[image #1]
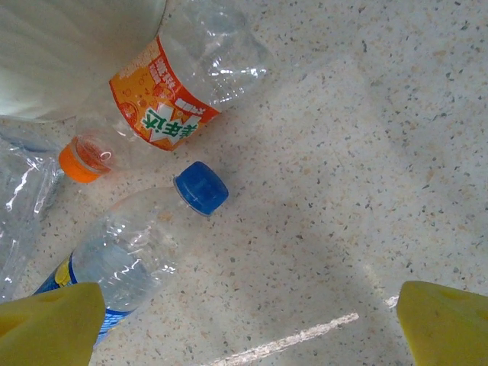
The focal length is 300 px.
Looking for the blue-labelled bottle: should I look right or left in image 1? Left.
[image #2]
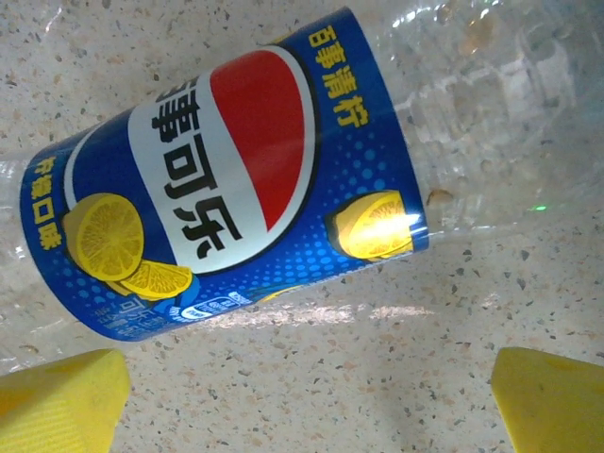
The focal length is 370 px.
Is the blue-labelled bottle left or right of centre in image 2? Right.
